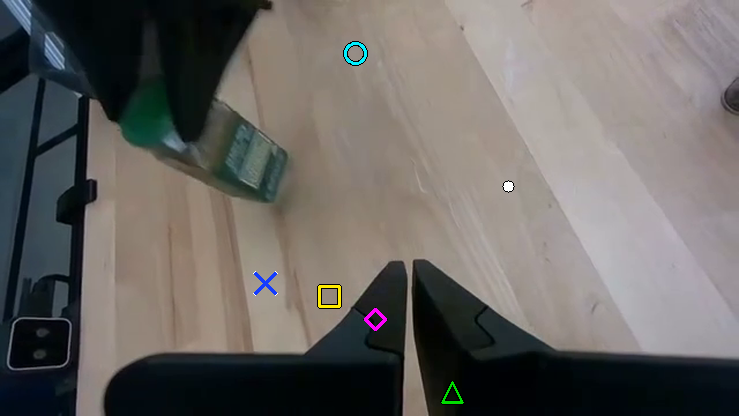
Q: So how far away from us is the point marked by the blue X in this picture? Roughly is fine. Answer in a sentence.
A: The point marked by the blue X appears at a camera distance of 29 cm.
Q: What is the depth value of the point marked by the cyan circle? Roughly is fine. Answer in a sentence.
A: The point marked by the cyan circle lies at roughly 33 cm from the camera.
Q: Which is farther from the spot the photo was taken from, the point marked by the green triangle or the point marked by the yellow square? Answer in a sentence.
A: Checking the point marked by the green triangle against the point marked by the yellow square, the farther from the camera turns out to be the point marked by the yellow square.
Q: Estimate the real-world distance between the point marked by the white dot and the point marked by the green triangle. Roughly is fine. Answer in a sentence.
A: In the real scene, the point marked by the white dot and the point marked by the green triangle are separated by 20 cm, point to point.
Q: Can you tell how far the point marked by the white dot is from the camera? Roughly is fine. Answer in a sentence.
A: Measured from the camera, the point marked by the white dot is 25 cm away.
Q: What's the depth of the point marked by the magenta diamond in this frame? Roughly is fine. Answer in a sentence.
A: The picture puts the point marked by the magenta diamond at a depth of 7 cm.
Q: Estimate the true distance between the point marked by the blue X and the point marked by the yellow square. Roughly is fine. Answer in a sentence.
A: The real-world distance between the point marked by the blue X and the point marked by the yellow square is approximately 6 cm.
